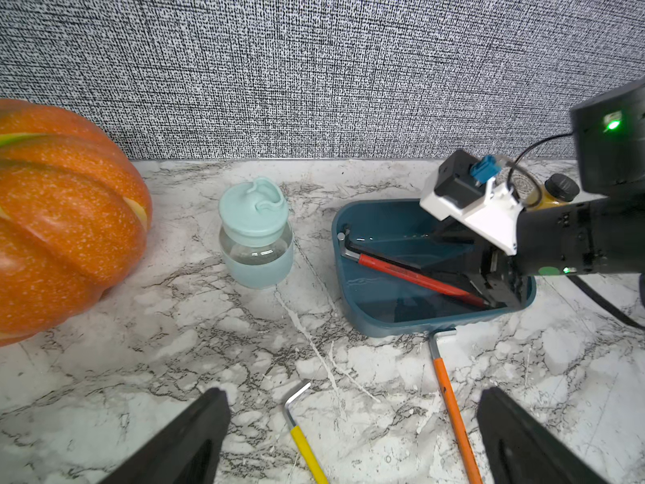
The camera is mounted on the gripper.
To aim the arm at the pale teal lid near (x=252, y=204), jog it 92 mm left and 4 mm up.
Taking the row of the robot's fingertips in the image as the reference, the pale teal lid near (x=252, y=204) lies above it.
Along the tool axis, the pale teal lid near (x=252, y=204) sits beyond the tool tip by 188 mm.
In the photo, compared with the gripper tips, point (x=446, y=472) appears lower.
